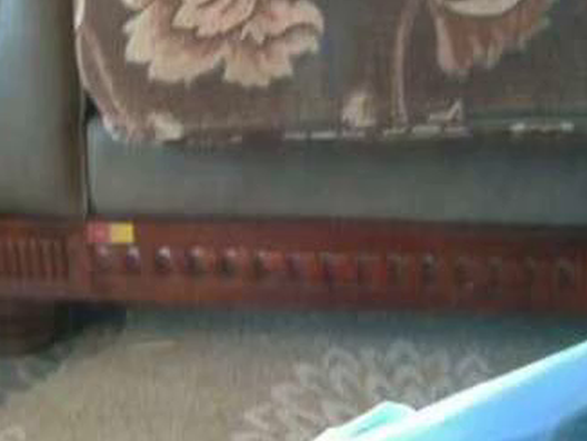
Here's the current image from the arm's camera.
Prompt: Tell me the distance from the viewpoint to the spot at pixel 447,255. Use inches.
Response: Approx. 28 inches

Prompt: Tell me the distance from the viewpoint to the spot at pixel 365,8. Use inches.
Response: Approx. 22 inches

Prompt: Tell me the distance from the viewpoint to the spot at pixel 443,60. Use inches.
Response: Approx. 23 inches

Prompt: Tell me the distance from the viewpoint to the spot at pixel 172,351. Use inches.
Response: Approx. 31 inches

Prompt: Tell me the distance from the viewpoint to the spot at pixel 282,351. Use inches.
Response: Approx. 32 inches

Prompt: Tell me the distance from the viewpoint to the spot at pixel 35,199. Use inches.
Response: Approx. 27 inches

